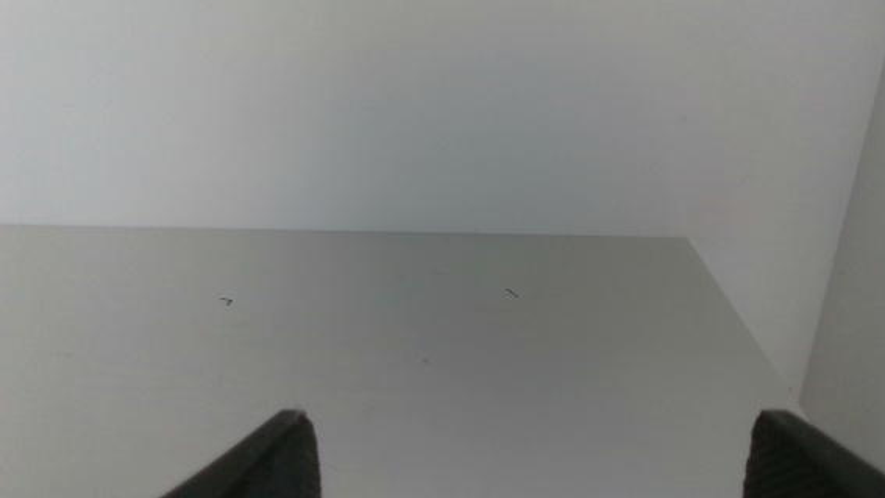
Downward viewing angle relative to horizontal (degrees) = 24
